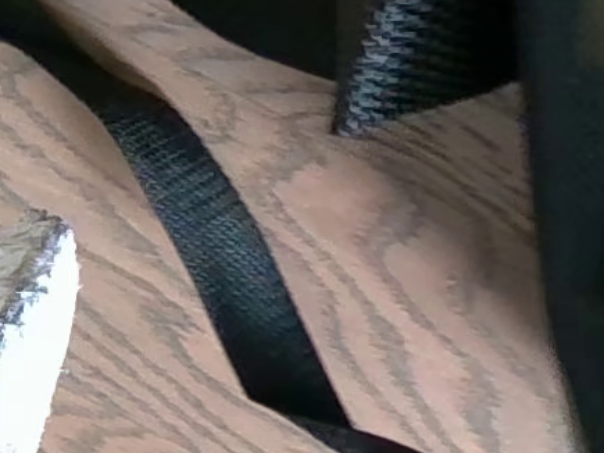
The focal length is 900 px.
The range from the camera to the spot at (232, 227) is 276 millimetres.
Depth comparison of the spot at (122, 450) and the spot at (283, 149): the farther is the spot at (122, 450).
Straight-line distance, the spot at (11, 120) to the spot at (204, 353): 97 millimetres.
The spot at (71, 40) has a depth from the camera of 271 millimetres.
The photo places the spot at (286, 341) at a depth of 285 millimetres.
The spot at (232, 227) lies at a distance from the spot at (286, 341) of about 41 millimetres.
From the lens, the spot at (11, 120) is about 286 millimetres away.
